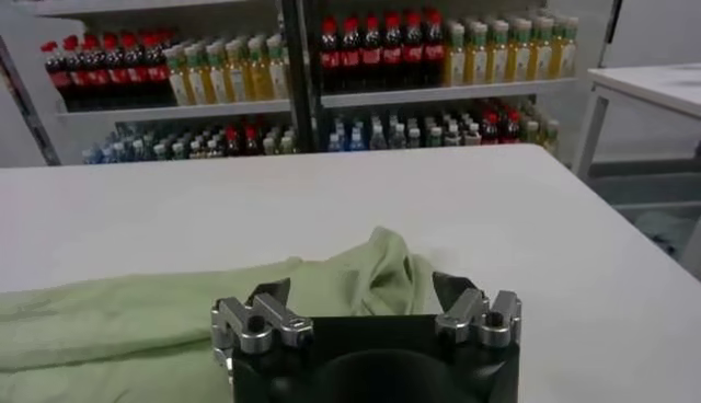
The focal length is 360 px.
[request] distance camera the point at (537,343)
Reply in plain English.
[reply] Looks like 0.274 m.
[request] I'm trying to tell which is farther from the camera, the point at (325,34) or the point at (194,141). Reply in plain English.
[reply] Farther: the point at (194,141)
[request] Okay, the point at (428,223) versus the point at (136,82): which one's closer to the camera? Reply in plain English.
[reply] Pretty sure it's the point at (428,223).
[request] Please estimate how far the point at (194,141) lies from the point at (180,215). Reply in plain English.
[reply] About 1.104 m apart.
